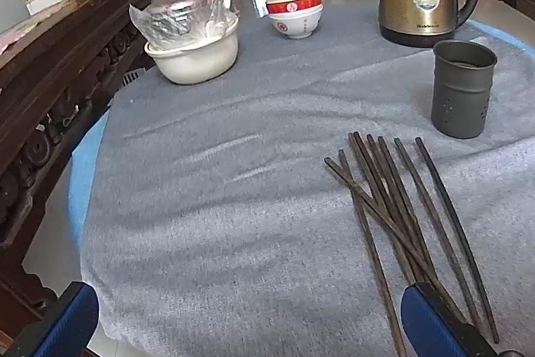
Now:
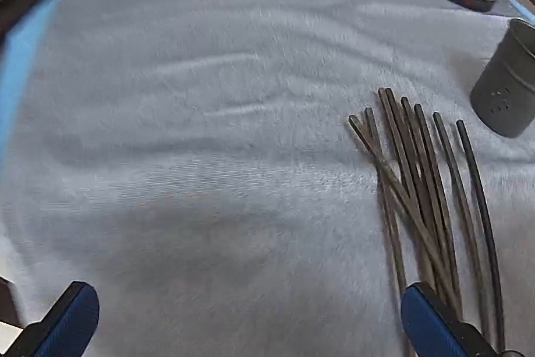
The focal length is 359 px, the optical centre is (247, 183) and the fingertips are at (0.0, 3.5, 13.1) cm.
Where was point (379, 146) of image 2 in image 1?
[350, 173]
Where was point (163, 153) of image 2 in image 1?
[197, 210]
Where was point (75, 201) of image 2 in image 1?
[138, 251]
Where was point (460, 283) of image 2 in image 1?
[430, 254]
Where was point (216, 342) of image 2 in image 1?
[240, 319]
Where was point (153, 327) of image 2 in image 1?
[197, 316]
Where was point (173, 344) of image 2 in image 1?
[211, 325]
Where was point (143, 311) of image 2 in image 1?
[190, 307]
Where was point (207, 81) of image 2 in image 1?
[224, 160]
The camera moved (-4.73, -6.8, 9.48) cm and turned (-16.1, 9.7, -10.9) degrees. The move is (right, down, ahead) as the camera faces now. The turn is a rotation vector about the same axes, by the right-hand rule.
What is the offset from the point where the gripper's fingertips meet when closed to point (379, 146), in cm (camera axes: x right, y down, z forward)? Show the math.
Match in image 1: (350, 173)
Lens distortion: small
Without the rotation = (350, 173) rotated by (16.1, -9.7, 10.9) degrees = (299, 86)
Disparity in x = 299 - 379 = -80 px
Pixels from centre = 299 - 247 = 52 px
Depth = (focal length * move right - pixels from centre * move ahead) / disparity = (359 * (-4.73) - 52 * 9.48) / (-80) = (-1698.07 - 492.96) / (-80) = -2191.03 / (-80) = 27.4 cm
Right of the camera ~ 10.6 cm
Down from the camera ~ -3.0 cm
From the fingertips = (right, down, depth) - fingertips = (10.6, -3.0, 27.4) - (0.0, 3.5, 13.1) = (10.6, -6.5, 14.3) cm
Between the fingers? no
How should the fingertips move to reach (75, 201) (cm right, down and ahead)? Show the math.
Match in image 1: (138, 251)
Lens distortion: large, but it has little effect on this depth
Without the rotation = (138, 251) rotated by (16.1, -9.7, 10.9) degrees = (66, 121)
Disparity in y = 121 - 201 = -80 px
Pixels from centre = 121 - 183 = -62 px
Depth = (focal length * move down - pixels from centre * move ahead) / disparity = (359 * (-6.8) - (-62) * 9.48) / (-80) = (-2441.2 - (-587.76)) / (-80) = -1853.44 / (-80) = 23.2 cm
Right of the camera ~ -12.2 cm
Down from the camera ~ 1.2 cm
From the fingertips = (right, down, depth) - fingertips = (-12.2, 1.2, 23.2) - (0.0, 3.5, 13.1) = (-12.2, -2.3, 10.1) cm
Between the fingers? no
